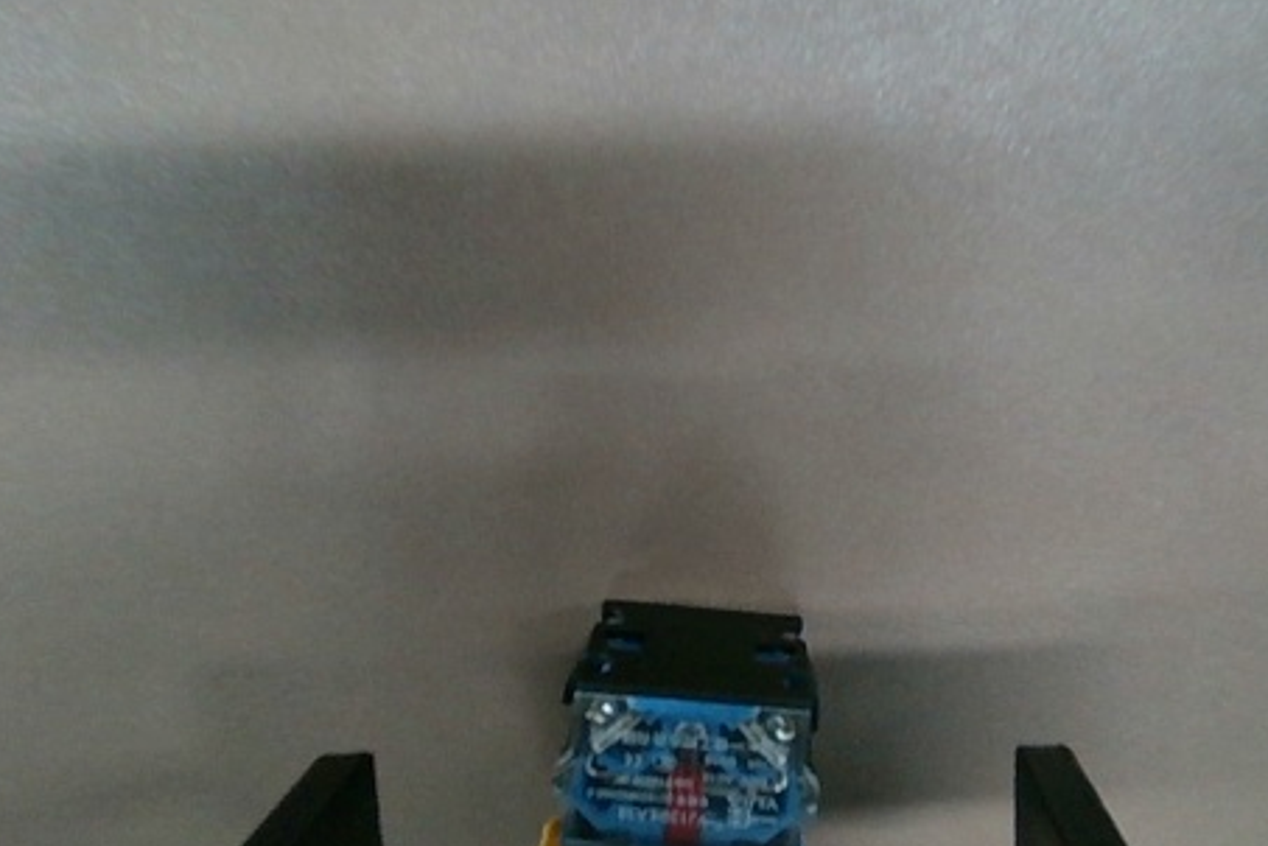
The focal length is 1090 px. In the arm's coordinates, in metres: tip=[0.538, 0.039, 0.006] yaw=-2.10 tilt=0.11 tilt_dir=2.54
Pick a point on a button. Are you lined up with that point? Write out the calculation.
Button: pixel (684, 799)
Spot straight below the gripper: (697, 768)
Gap right in the image: about 0.000 m
Gap up in the image: about 0.010 m (as if seen from straight overhead; perspective puts the point's pixel below the landing spot)
Image right, in the arm's axes = (cos(yaw), sin(yaw)) = (cos(-2.10), sin(-2.10)) = (-0.505, -0.863)
Image up, in the arm's axes = (-sin(yaw), cos(yaw)) = (0.863, -0.505)
Move = gap right * image right + gap up * image up = 0.000 * (-0.505, -0.863) + 0.010 * (0.863, -0.505) = (0.009, -0.005) m
New position = tip + move = (0.538, 0.039) + (0.009, -0.005) = (0.547, 0.034) m
Length of the move = sqrt(0.009^2 + (-0.005)^2) = 0.010 m
Lined up (within 0.02 m)? 0.010 < 0.02, so yes
